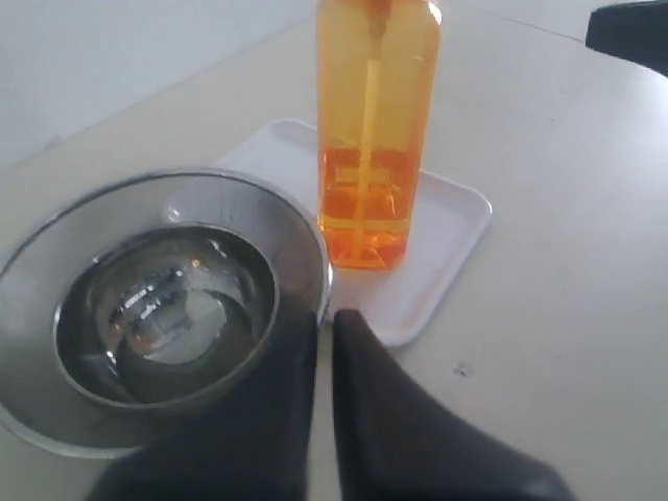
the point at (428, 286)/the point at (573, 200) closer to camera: The point at (428, 286).
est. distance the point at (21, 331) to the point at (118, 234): 9 cm.
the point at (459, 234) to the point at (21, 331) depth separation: 13 cm.
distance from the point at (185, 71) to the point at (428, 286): 42 cm.
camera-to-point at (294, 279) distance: 34 cm.
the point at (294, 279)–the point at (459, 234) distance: 17 cm.
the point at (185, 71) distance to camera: 63 cm.
